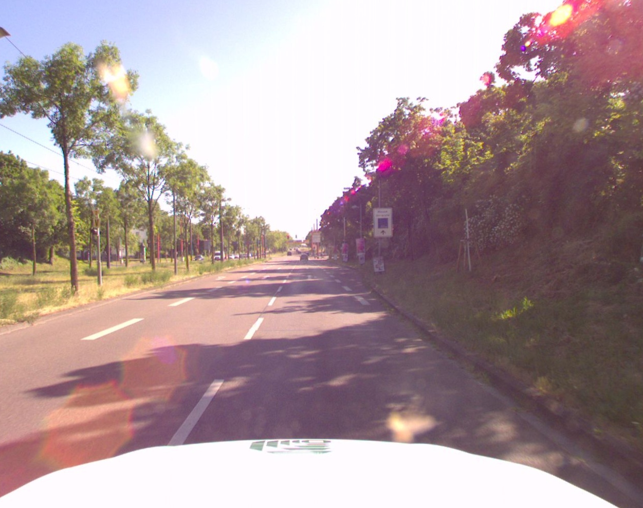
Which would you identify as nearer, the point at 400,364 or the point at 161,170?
the point at 400,364

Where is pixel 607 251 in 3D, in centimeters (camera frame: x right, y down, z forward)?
(585, -5, 1081)

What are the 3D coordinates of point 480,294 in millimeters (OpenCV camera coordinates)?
(3917, 1005, 12836)

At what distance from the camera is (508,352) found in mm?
6512

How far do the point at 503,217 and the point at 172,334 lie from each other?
570 inches

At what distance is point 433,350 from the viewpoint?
25.9ft

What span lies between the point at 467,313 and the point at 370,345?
9.14 ft

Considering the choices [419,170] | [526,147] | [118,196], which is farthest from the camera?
[118,196]

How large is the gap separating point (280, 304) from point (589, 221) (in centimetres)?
938

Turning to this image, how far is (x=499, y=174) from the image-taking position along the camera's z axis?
21.6 metres

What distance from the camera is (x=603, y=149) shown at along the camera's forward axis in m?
13.2

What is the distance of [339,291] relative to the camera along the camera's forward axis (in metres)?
20.3

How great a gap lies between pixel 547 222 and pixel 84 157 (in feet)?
53.2

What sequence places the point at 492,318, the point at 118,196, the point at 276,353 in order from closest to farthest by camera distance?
1. the point at 276,353
2. the point at 492,318
3. the point at 118,196

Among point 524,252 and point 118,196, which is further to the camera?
point 118,196

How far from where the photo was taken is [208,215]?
44.2m

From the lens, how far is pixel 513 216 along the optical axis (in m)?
18.3

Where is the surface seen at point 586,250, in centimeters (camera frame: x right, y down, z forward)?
(679, -11, 1350)

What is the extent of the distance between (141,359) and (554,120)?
7777 millimetres

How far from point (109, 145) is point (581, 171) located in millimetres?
14957

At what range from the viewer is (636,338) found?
7070mm

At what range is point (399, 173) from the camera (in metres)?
28.2

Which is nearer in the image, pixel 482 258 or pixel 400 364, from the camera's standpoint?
pixel 400 364
